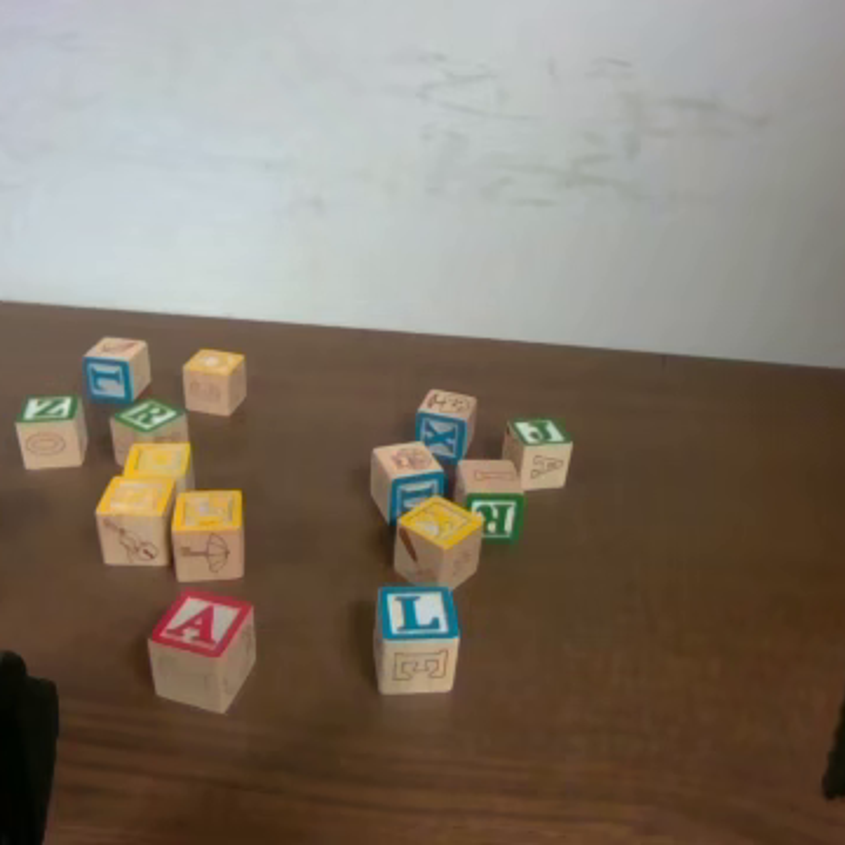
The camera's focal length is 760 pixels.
Which way does the plain wood-coloured block @ (214,374) have to go in the picture to reach the wooden cube @ (205,632)? Up or down? Down.
Tell me which way the wooden cube @ (205,632) should move sideways to be centred in the frame. Right.
The plain wood-coloured block @ (214,374) stays put; to reach it, must the wooden cube @ (205,632) move farther from the camera or closer to it? Farther.
Is the width of the plain wood-coloured block @ (214,374) under 0.05 metres? Yep.
Is the wooden cube @ (205,632) too wide to fit between gripper fingers that open to 0.08 metres? Nope.
